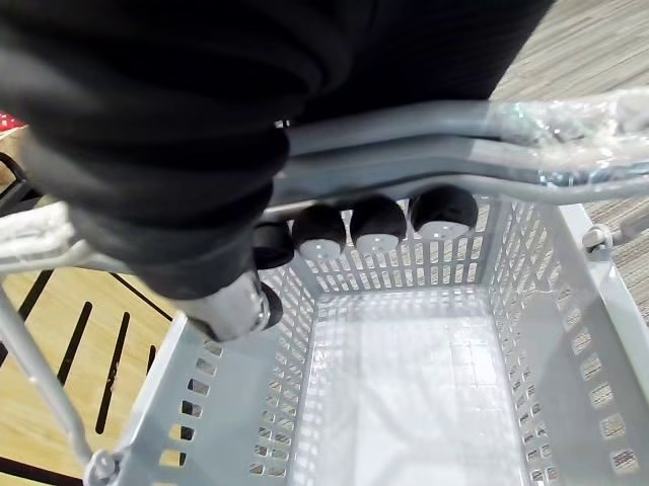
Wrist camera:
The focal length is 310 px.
depth at the spot at x=283, y=134 ... 6.0 cm
range to the spot at x=522, y=181 ... 7.6 cm
farthest of the spot at x=268, y=381 and the spot at x=310, y=405 ... the spot at x=310, y=405
farther item, the spot at x=460, y=264 vs the spot at x=569, y=357 ... the spot at x=460, y=264
camera range to the spot at x=460, y=53 ... 6.4 cm
